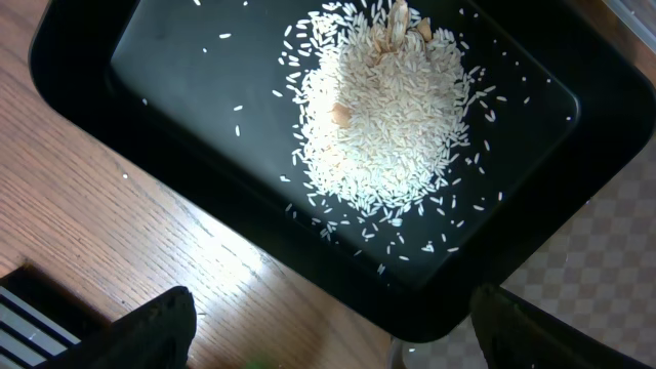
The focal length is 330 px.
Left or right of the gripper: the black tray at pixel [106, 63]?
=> Left.
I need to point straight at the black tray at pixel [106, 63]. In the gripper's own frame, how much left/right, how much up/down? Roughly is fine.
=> Left 0.13 metres, up 0.05 metres.
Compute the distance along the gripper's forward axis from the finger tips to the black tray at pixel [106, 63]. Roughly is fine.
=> Approx. 0.14 metres.
